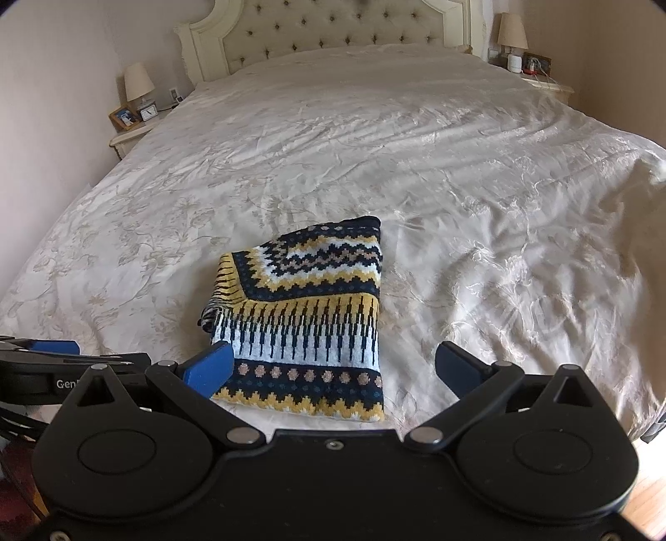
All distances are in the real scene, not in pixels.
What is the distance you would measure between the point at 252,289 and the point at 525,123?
0.810 m

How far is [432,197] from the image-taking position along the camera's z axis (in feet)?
1.622

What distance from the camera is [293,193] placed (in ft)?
1.832

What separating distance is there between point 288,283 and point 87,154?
1747mm

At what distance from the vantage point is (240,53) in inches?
53.33

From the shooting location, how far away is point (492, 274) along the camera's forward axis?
37.6 cm

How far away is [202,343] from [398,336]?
0.248m

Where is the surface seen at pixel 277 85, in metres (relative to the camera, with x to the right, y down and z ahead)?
(-0.262, -0.804, 1.120)

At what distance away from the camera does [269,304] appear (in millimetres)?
345

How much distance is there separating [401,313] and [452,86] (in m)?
0.956

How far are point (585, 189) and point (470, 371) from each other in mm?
544

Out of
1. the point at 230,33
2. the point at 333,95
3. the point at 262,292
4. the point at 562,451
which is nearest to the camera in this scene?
the point at 562,451

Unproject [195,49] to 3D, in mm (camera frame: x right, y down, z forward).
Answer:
(-831, -1307, 1293)

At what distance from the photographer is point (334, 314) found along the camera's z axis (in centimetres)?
32.3

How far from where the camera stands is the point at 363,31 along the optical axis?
1.270m

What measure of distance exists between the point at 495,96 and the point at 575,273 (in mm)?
794

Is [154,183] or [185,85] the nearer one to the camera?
[154,183]

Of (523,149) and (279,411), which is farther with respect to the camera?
(523,149)

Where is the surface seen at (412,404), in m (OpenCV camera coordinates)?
(0.075, 0.132, 0.288)

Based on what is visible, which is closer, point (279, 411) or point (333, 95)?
point (279, 411)

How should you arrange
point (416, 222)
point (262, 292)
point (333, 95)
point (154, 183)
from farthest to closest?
point (333, 95) > point (154, 183) > point (416, 222) > point (262, 292)

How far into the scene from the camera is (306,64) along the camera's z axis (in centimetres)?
122.4

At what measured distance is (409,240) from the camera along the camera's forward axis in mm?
434
